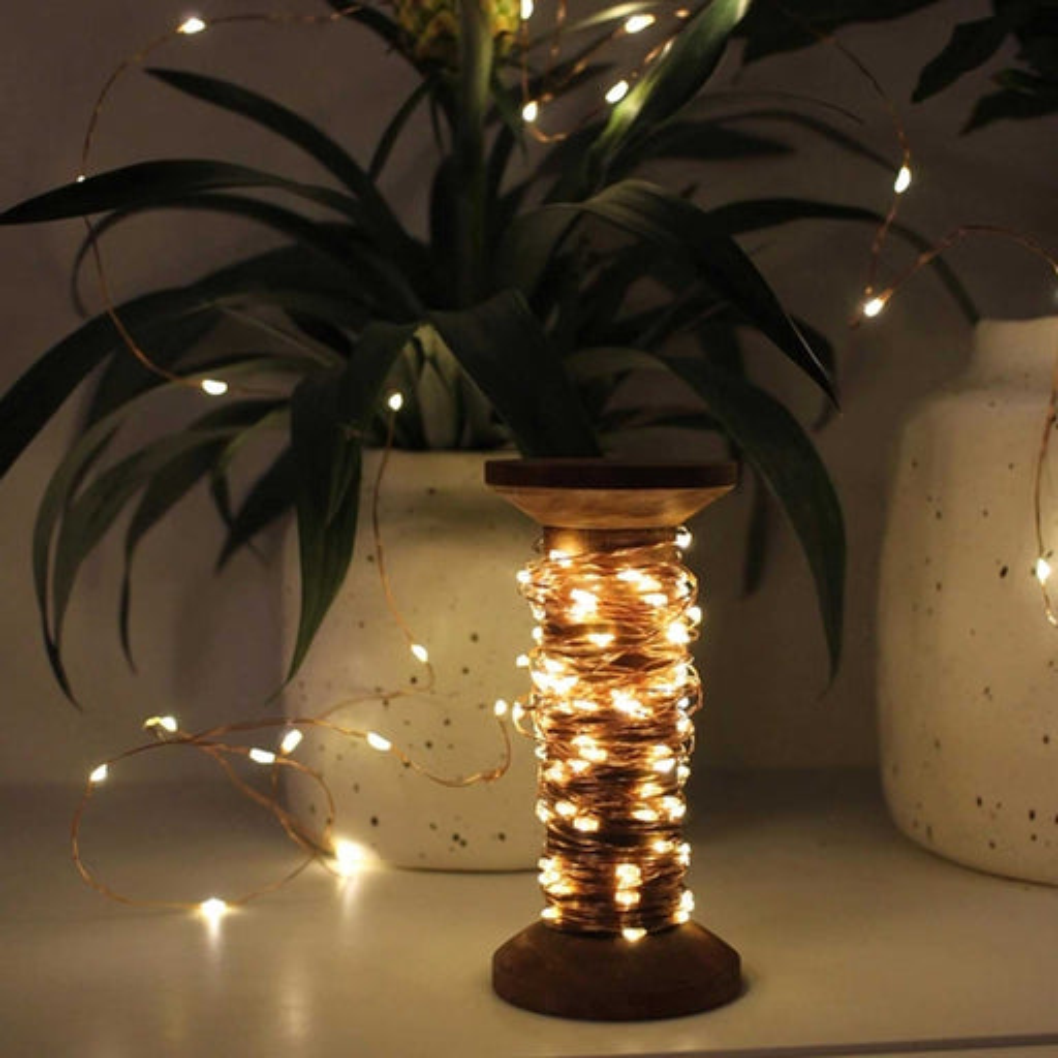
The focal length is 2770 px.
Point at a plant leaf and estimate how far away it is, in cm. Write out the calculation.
Location: (333, 470)
Edge pixels: (292, 676), (370, 325)
Size in pixels = √((370 - 292)² + (676 - 325)²) = 360 px
True size ≈ 10.7 cm
Depth = focal length · true size / size in pixels = 2770 · 10.7 / 360 = 82.3 cm
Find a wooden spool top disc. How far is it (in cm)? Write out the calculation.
Location: (608, 490)
Edge pixels: (486, 482), (728, 490)
Size in pixels = √((728 - 486)² + (490 - 482)²) = 242 px
True size ≈ 6.6 cm
Depth = focal length · true size / size in pixels = 2770 · 6.6 / 242 = 75.5 cm
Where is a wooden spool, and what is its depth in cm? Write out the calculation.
Location: (556, 951)
Edge pixels: (606, 463), (618, 1017)
Size in pixels = √((618 - 606)² + (1017 - 463)²) = 554 px
True size ≈ 15.3 cm
Depth = focal length · true size / size in pixels = 2770 · 15.3 / 554 = 76.5 cm
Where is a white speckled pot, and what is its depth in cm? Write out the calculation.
Location: (463, 654)
Edge pixels: (418, 864), (430, 455)
Size in pixels = √((430 - 418)² + (864 - 455)²) = 409 px
True size ≈ 13.4 cm
Depth = focal length · true size / size in pixels = 2770 · 13.4 / 409 = 90.8 cm
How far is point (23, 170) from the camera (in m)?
1.039
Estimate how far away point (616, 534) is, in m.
0.772
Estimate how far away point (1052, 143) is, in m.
1.077
